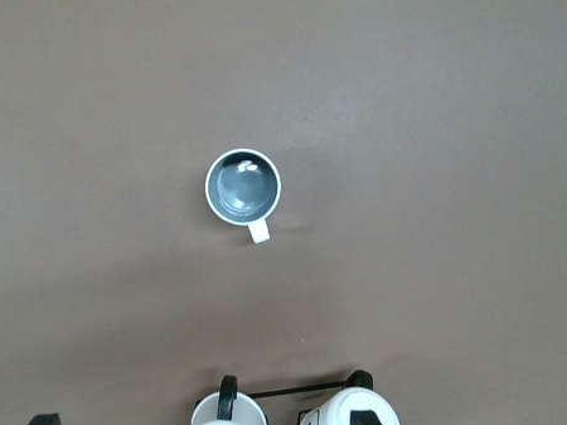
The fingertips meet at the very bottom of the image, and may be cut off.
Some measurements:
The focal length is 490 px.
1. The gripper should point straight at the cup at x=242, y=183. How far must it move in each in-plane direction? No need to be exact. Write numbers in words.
two centimetres to the right, eight centimetres up
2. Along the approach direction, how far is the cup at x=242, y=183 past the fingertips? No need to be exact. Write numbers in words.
forty-three centimetres
